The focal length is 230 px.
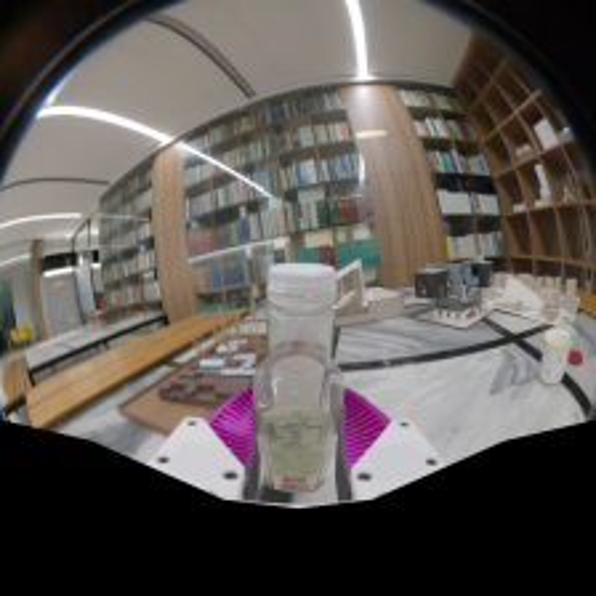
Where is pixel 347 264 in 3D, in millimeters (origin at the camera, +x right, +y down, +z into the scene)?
(500, -334, 2340)

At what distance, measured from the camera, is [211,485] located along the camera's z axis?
2.45 inches

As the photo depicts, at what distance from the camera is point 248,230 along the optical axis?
252.6 centimetres

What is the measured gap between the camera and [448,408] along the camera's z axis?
0.31 m

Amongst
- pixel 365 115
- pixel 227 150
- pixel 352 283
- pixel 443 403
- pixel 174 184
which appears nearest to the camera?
pixel 443 403

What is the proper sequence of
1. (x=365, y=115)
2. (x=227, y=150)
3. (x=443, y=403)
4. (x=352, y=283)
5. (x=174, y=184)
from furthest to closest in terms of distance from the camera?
1. (x=174, y=184)
2. (x=227, y=150)
3. (x=365, y=115)
4. (x=352, y=283)
5. (x=443, y=403)

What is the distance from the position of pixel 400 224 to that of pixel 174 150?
3.25 meters

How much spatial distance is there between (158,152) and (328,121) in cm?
261.9

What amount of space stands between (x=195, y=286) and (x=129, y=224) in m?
1.85

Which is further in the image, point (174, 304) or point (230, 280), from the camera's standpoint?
point (174, 304)

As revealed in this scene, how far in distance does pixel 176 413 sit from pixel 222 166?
2865mm

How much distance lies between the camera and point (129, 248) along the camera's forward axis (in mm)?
3028

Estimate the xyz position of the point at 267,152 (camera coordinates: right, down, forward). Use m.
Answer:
(-0.361, -1.682, 2.323)

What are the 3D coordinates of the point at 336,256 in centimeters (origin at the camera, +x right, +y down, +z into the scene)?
(39.3, -41.7, 235.3)

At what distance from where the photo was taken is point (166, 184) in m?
2.67

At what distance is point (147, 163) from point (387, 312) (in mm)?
4078

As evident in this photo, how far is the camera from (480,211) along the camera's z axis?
187.9 cm

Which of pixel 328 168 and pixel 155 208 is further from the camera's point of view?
pixel 155 208

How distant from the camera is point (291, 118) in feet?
7.09

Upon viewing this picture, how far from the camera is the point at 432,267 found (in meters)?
0.79

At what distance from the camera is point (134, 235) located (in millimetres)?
2964

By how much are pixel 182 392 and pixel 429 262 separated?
95.37 inches

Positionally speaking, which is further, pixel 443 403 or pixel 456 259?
pixel 456 259
